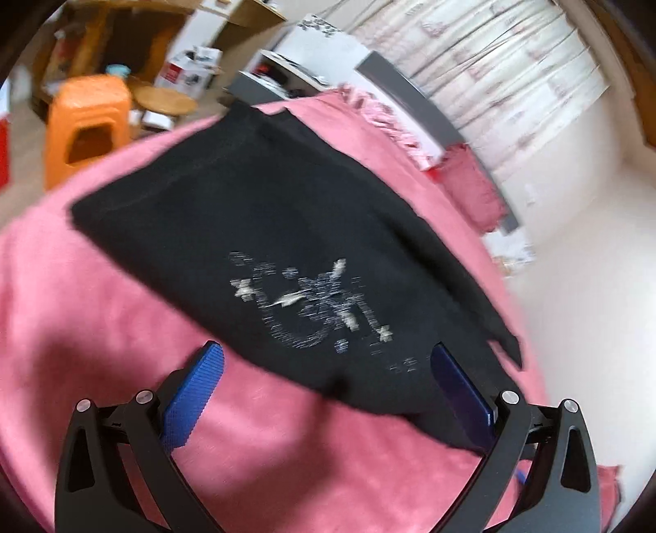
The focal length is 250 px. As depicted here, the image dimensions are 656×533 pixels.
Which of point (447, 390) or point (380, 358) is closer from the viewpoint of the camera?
point (447, 390)

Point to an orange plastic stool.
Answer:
[86, 130]

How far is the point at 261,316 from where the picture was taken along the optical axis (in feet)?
0.464

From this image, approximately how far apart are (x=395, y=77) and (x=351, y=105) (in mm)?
527

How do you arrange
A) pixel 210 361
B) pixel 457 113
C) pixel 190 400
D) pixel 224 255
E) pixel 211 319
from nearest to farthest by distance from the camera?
1. pixel 190 400
2. pixel 210 361
3. pixel 211 319
4. pixel 224 255
5. pixel 457 113

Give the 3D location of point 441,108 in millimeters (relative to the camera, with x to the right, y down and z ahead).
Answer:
(807, -1165, 1380)

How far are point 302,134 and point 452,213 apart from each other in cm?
99.4

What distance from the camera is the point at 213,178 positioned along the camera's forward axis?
17.2cm

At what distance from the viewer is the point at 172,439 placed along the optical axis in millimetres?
56

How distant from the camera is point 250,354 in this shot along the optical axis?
129 mm

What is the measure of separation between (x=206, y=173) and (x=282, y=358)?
0.148 meters

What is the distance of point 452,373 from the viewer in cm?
8.8

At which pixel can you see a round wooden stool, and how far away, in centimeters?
(164,101), 56.7 centimeters

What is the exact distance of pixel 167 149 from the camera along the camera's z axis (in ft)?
0.525

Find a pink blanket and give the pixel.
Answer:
(82,310)

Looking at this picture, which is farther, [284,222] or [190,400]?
[284,222]

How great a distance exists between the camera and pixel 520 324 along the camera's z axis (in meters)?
1.027

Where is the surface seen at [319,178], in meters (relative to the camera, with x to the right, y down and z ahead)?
(-0.009, -0.098, 0.250)

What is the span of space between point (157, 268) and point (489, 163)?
216.7 cm

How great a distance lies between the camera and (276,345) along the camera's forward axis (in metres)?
0.139

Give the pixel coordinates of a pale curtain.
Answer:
(511, 69)
